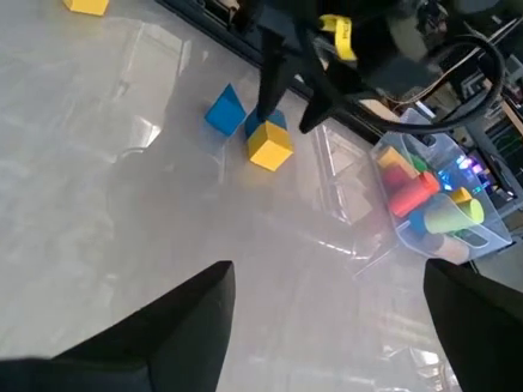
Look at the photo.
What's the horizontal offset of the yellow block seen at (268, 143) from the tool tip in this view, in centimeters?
left by 3.3 centimeters
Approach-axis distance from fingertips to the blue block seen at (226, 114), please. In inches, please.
10.6 inches
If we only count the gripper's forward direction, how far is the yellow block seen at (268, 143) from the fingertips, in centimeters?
25.8 centimeters
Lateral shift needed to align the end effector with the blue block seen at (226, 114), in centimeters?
left by 7.2 centimeters
